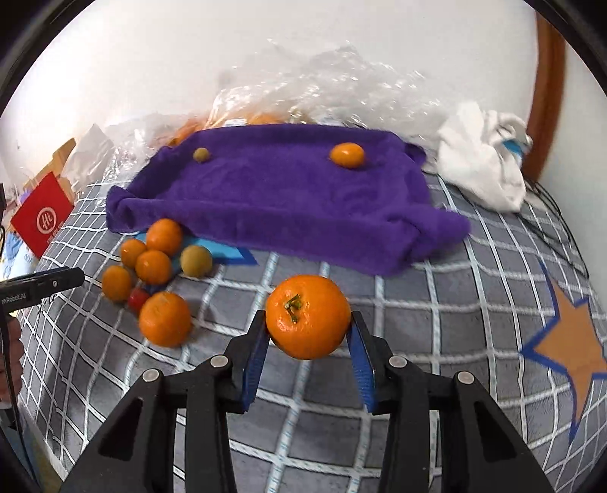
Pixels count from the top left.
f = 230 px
<question>Setting something down next to the pale yellow-green fruit at (197, 259) but not between the pale yellow-green fruit at (197, 259) and the mandarin at (308, 314), which side of the pale yellow-green fruit at (197, 259) should it go, right or left?</question>
<answer>left</answer>
<question>If the mandarin at (308, 314) tows the small red fruit at (137, 297) behind it, which way is the pair heading in the image, right or left?</question>
<answer>right</answer>
<question>Hit the pale yellow-green fruit at (197, 259) from its left side, as seen in the image: would it move toward the picture's middle?</question>
<answer>yes</answer>
<question>If both were identical tools, which would look smaller to this wrist camera, the mandarin at (308, 314) or the pale yellow-green fruit at (197, 259)?</question>
<answer>the pale yellow-green fruit</answer>
